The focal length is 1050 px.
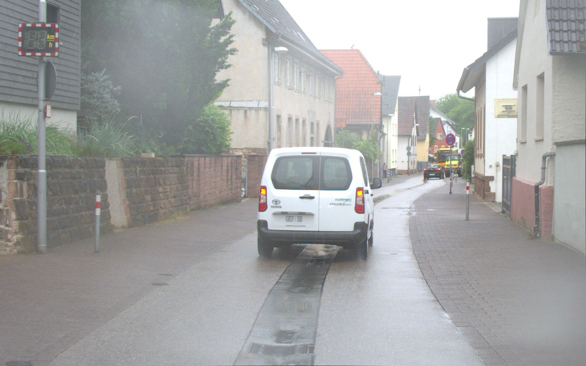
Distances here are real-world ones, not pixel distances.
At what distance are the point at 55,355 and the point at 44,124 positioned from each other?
1110cm

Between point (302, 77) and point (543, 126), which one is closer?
point (543, 126)

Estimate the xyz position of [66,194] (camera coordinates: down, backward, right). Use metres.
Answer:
(0.25, -17.09, -3.67)

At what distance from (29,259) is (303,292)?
4.14 meters

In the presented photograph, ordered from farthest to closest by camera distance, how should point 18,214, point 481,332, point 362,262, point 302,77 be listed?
point 302,77 > point 362,262 > point 18,214 > point 481,332

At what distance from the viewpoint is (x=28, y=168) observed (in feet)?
50.9

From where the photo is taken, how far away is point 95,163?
18.7 m

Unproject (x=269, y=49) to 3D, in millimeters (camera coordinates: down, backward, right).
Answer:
(-5632, -45629, -955)

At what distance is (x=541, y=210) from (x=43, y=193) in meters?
10.5

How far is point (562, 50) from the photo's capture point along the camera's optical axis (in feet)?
62.4

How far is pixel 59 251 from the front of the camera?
627 inches

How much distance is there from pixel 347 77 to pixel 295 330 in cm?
5095

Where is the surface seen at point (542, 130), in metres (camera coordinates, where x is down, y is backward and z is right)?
(-1.07, -23.08, 5.55)

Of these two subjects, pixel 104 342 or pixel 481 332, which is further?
pixel 481 332

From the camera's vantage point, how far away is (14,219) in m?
15.3

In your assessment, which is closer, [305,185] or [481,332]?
[481,332]

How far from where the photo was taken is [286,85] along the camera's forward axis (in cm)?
4793

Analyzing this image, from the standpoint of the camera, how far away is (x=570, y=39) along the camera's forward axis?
19.2 m

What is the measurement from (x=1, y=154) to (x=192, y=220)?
333 inches

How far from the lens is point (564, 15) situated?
19.9m

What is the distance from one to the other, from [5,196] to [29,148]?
1.39 meters

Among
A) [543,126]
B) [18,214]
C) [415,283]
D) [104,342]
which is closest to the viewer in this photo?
[104,342]

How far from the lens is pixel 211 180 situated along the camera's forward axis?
29258mm
